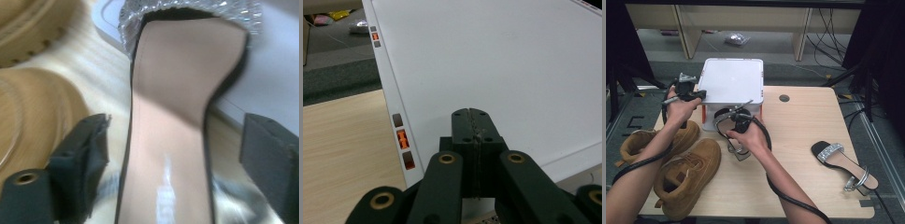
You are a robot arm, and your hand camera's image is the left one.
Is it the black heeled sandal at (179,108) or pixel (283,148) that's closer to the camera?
Pixel (283,148)
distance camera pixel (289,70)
~177 mm
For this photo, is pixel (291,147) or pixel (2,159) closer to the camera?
Pixel (291,147)
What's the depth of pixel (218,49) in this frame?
~154 mm
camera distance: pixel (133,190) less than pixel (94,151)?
No
